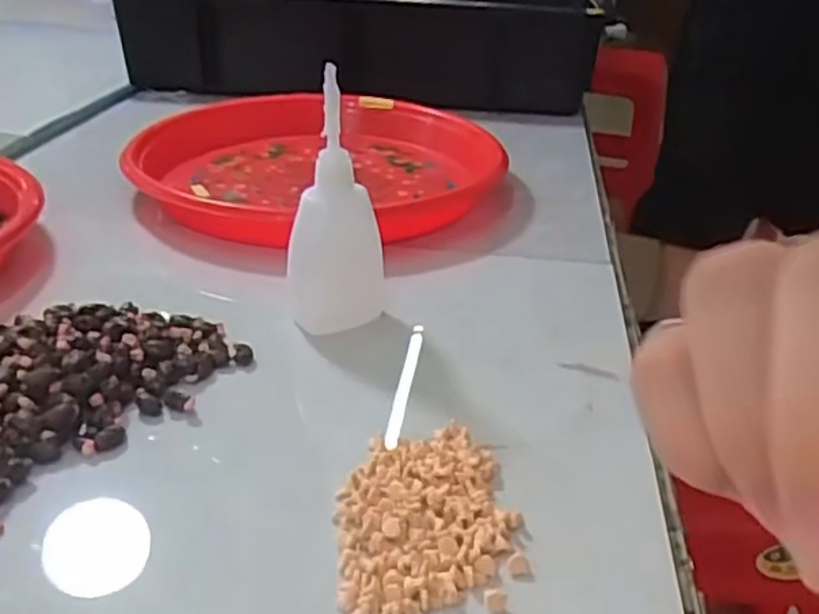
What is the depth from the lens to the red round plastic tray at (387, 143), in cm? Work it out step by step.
Edge pixels: (125, 177), (510, 160)
Physical span parallel to the image plane ≈ 25.8 cm
Span in the image = sqrt((510 - 125)^2 + (177 - 160)^2) = 385 px
Focal length ≈ 800 px
Distance = focal length * physical span / span in the image = 800 * 25.8 / 385 = 53.6 cm
